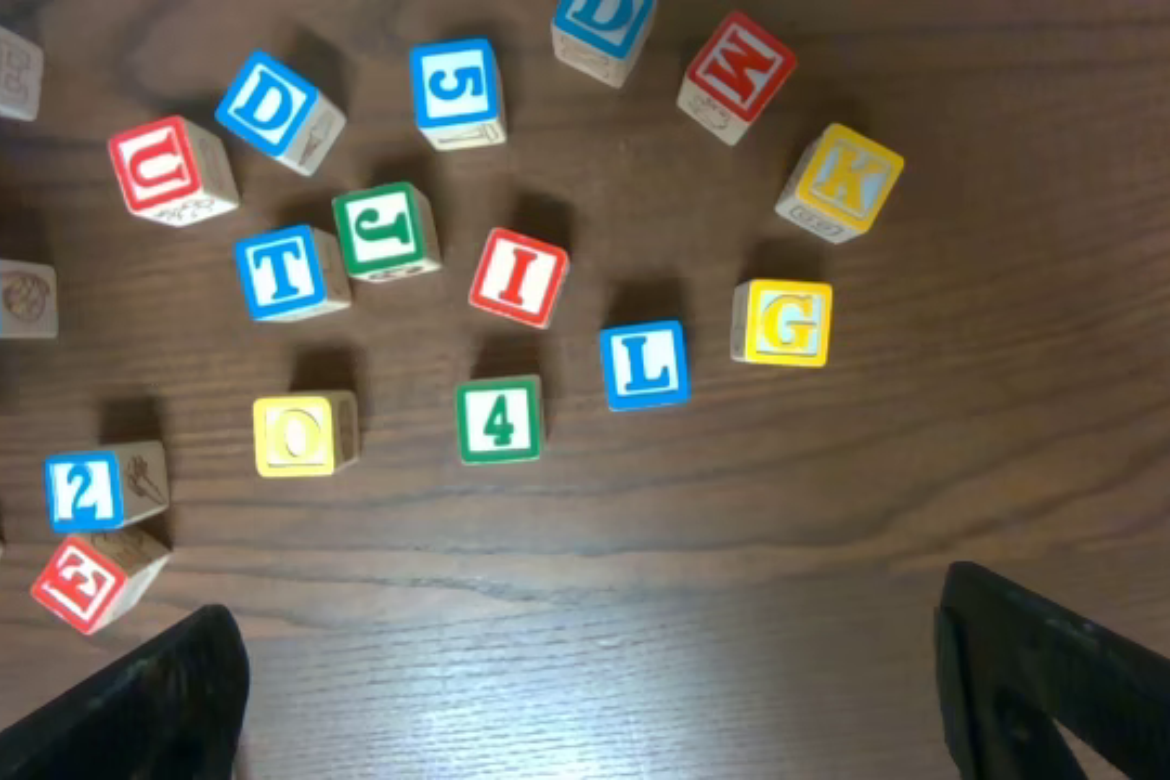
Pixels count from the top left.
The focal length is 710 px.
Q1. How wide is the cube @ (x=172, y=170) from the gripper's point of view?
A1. Approx. 3.9 centimetres.

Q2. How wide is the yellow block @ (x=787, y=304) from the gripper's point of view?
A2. Approx. 2.9 centimetres.

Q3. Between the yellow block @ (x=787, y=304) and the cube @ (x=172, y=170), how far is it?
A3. Approx. 23.4 centimetres.

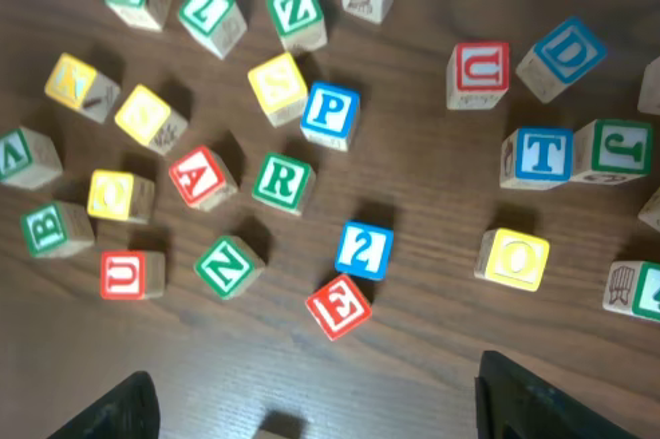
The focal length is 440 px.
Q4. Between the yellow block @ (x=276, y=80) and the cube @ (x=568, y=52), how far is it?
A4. Approx. 17.1 centimetres.

